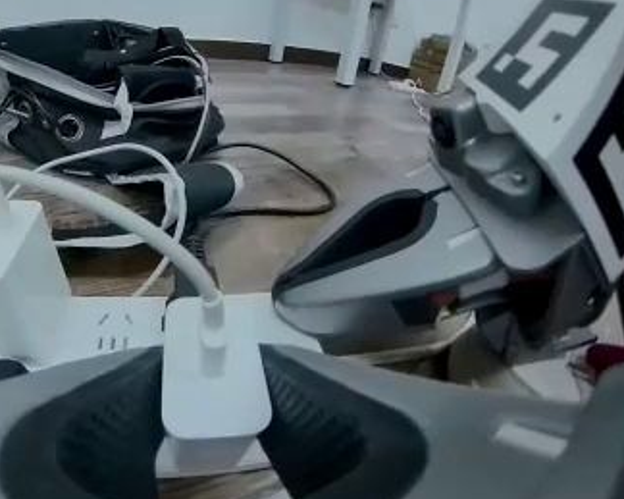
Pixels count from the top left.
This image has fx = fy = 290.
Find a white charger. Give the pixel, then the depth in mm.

(216, 388), 80 mm

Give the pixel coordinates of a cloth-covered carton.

I can't see the cloth-covered carton here.

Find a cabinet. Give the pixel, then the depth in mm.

The camera can't see the cabinet from here.

